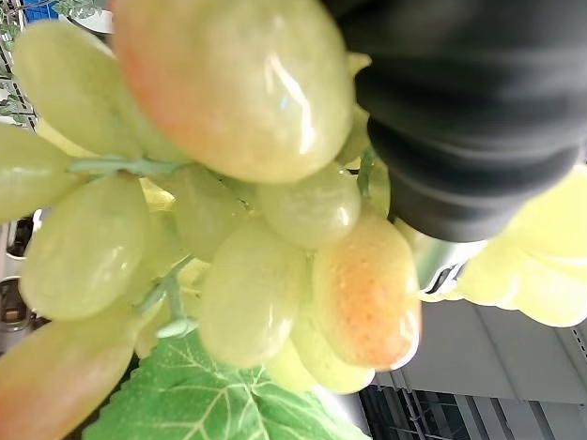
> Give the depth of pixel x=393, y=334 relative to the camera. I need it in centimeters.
7.1
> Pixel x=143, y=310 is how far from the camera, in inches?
3.4
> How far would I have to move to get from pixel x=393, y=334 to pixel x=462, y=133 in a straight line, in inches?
1.9
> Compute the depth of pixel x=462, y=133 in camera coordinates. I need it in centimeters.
5.2
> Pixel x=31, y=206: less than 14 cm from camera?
yes
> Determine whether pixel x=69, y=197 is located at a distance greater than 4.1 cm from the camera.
yes
